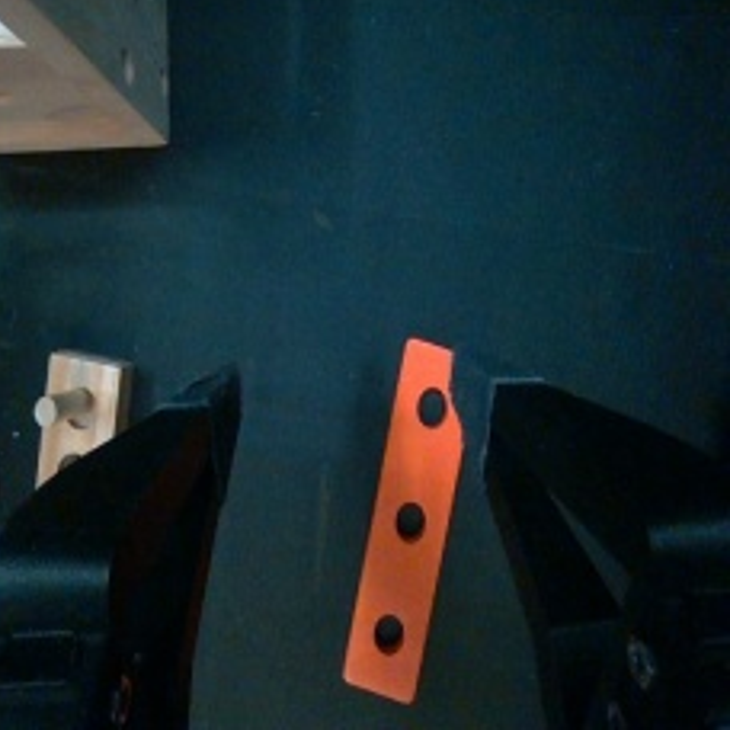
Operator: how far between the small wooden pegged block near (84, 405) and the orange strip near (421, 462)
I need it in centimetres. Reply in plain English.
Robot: Measured in 3D, the distance from the small wooden pegged block near (84, 405) to the orange strip near (421, 462) is 13.1 centimetres.
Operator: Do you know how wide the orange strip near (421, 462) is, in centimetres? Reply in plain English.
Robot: In reality, the orange strip near (421, 462) is 2.7 centimetres wide.
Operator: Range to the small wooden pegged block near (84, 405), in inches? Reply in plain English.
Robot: Along the camera's viewing axis, the small wooden pegged block near (84, 405) is 7.6 inches out.
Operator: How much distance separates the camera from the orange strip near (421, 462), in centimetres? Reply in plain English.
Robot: The distance from the camera to the orange strip near (421, 462) is 19.6 centimetres.
